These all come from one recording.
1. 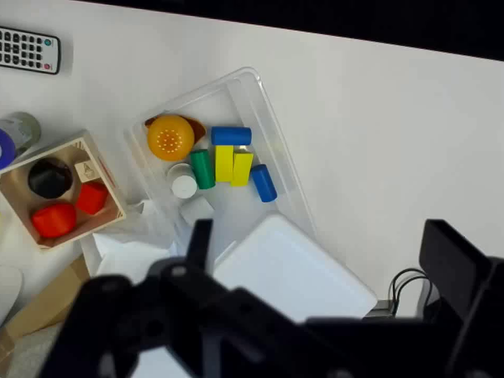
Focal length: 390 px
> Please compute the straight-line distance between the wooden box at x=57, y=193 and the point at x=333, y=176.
That's roughly 44.0 cm.
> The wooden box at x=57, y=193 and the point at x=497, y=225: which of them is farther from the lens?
The point at x=497, y=225 is deeper.
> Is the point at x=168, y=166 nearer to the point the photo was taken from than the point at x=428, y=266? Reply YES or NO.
NO
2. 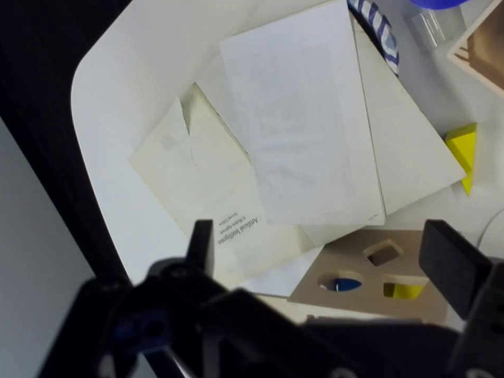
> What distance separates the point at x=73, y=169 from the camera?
Looks like 211.6 cm.
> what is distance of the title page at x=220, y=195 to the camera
Around 49.6 cm.
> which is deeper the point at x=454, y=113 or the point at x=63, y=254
The point at x=63, y=254 sits farther back.
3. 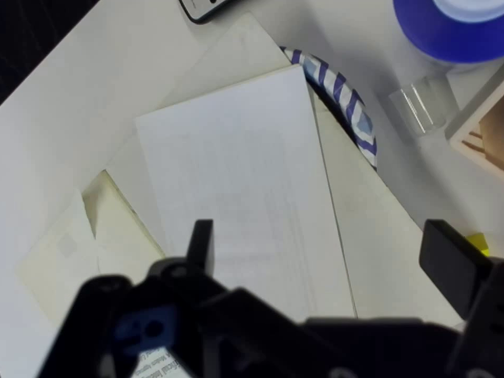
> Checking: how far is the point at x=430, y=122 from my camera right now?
The depth is 24.4 cm.
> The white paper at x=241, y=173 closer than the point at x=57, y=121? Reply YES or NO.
YES
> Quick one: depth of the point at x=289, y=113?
Roughly 24.7 cm from the viewpoint.
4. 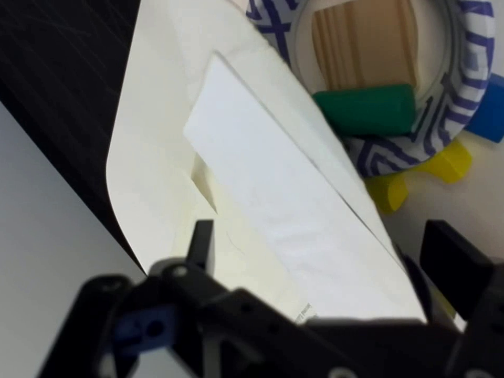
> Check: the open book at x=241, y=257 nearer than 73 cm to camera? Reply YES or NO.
YES
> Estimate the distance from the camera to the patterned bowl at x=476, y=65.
About 18.7 cm from the camera.
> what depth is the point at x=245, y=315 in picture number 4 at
Looks like 8.9 cm.
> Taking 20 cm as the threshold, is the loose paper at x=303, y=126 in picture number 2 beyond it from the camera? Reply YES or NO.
YES
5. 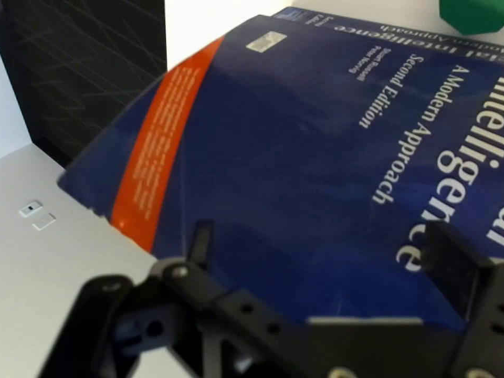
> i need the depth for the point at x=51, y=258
Its depth is about 231.5 cm.
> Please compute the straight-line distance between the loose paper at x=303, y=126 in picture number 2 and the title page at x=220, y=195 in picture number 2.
roughly 15.7 cm
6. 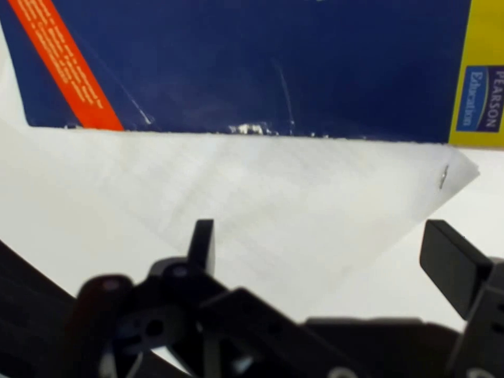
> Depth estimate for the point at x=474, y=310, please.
Roughly 9.2 cm from the viewpoint.
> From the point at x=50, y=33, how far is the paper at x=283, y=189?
14.9 cm or so.
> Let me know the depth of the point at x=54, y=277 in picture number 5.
It's about 223.5 cm away.
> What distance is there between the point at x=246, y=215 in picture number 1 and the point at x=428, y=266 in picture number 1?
Around 52.0 cm, point to point.
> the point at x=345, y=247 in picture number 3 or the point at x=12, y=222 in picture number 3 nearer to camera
The point at x=345, y=247 in picture number 3 sits closer.
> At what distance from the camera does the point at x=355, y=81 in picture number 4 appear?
Roughly 25.6 cm from the viewpoint.
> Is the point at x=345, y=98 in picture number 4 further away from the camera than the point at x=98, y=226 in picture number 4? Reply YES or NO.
NO
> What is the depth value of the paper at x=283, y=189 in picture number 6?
22.4 cm from the camera.
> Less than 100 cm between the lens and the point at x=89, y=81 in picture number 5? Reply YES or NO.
NO
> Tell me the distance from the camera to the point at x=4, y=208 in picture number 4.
Roughly 216.3 cm from the viewpoint.
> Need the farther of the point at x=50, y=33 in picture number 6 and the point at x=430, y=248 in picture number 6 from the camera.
That's the point at x=50, y=33 in picture number 6.
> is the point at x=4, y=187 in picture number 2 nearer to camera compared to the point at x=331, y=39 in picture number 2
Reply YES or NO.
NO
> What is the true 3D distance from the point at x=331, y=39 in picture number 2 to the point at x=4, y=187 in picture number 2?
210.1 cm or so.
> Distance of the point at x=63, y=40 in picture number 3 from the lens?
Its depth is about 36.1 cm.
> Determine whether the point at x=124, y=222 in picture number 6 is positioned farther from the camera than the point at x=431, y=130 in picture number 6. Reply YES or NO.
YES
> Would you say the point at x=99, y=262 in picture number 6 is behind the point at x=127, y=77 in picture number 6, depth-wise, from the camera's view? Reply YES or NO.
YES
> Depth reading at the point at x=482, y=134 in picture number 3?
About 23.9 cm from the camera.
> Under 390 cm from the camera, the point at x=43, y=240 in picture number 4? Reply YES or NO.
YES
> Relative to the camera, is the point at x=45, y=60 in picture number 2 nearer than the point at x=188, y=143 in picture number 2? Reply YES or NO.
NO
